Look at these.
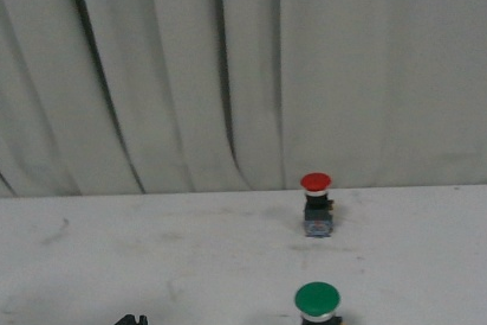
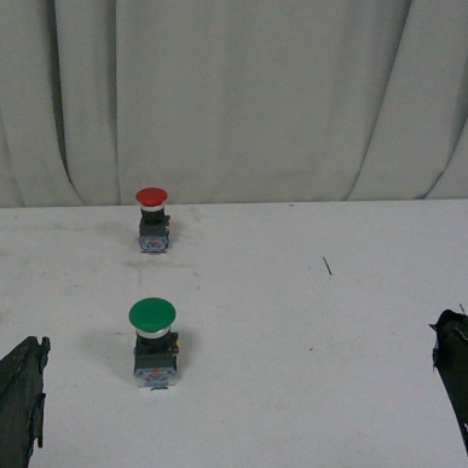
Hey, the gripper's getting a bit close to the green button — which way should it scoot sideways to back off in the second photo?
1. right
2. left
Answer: 1
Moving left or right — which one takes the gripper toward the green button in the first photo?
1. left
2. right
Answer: 2
